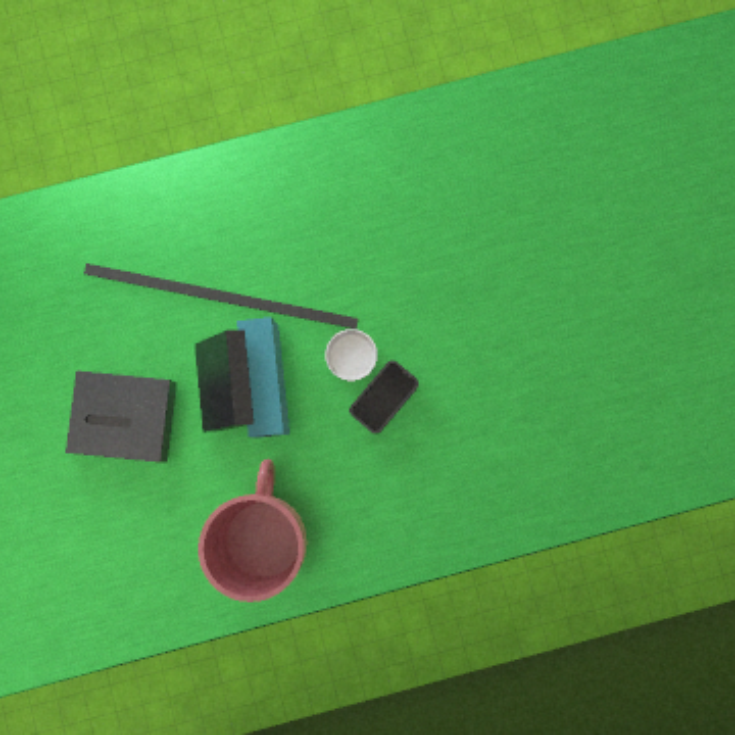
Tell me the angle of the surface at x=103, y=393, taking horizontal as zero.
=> Roughly 0 deg.
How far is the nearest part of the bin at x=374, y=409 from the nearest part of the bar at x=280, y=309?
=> Roughly 50 millimetres.
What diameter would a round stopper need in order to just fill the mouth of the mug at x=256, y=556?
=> Roughly 88 millimetres.
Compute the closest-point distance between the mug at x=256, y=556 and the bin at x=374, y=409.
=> Roughly 90 millimetres.
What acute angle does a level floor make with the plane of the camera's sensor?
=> Roughly 6 deg.
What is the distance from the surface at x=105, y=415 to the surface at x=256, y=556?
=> Roughly 209 millimetres.
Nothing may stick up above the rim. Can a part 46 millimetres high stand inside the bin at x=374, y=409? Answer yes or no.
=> No.
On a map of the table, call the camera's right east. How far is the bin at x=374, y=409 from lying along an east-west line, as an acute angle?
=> Roughly 50 deg.
